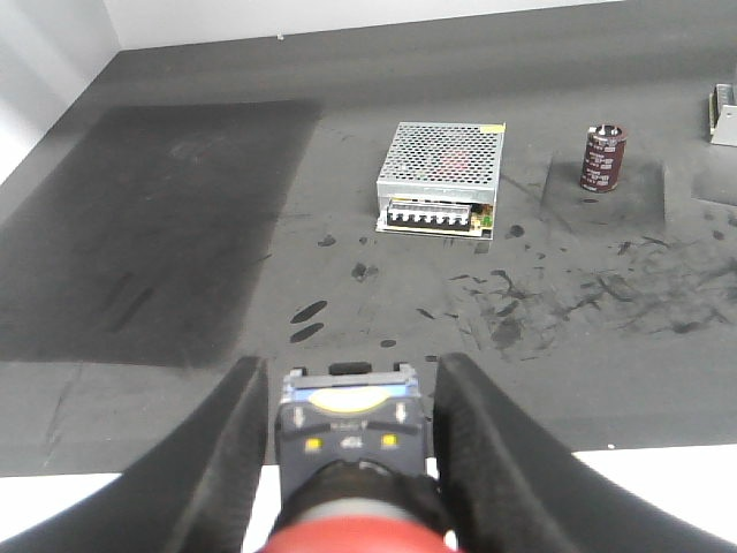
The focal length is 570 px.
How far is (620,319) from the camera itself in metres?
0.383

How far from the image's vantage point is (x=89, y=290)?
465 millimetres

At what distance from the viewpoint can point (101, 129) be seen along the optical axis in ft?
2.290

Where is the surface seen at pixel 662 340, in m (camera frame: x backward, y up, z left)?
(-0.367, -0.057, -0.197)

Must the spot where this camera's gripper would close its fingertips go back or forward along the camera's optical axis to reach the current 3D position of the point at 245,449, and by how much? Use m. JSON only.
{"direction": "back", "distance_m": 0.027}

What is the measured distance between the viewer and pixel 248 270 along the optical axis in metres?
0.464

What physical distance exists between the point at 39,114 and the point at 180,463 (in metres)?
0.746

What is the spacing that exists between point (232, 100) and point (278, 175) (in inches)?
8.13

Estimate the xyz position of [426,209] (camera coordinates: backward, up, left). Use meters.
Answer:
(-0.466, 0.035, -0.059)

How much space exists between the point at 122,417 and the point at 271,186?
0.873ft

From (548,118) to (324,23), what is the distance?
0.435 m

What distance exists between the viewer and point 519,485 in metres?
0.073

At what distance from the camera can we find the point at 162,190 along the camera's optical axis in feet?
1.885

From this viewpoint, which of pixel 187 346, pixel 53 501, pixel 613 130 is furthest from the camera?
pixel 613 130

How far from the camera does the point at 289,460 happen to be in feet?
0.321

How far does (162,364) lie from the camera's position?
1.299 feet

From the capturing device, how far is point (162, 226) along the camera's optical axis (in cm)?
52.4

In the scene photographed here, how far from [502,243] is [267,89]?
422 millimetres

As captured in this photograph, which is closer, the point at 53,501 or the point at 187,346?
the point at 53,501

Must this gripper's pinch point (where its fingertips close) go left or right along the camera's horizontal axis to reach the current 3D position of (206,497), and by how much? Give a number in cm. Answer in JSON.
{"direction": "left", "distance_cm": 1.8}

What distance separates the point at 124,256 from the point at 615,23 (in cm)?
70.5

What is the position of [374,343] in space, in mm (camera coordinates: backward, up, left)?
(-389, -63, -14)

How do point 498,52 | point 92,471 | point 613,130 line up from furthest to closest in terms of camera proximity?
point 498,52 → point 613,130 → point 92,471

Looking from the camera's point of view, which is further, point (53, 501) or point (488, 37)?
point (488, 37)

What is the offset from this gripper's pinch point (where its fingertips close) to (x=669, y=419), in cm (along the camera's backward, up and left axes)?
(-20.3, -6.5, -17.8)

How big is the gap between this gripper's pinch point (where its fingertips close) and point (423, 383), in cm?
24.9

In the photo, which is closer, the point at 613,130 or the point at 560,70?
the point at 613,130
